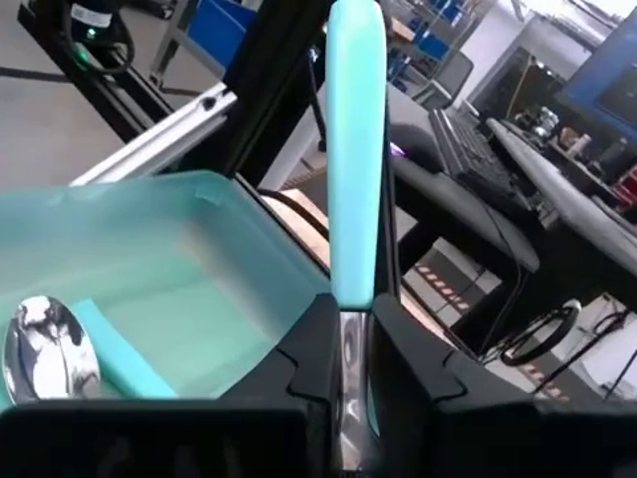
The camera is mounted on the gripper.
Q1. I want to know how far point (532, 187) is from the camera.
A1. about 72.1cm

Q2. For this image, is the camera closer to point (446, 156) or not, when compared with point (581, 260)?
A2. no

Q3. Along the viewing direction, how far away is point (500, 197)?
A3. about 66.5cm

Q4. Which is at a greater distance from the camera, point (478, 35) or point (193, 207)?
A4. point (478, 35)

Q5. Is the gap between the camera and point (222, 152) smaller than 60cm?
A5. yes

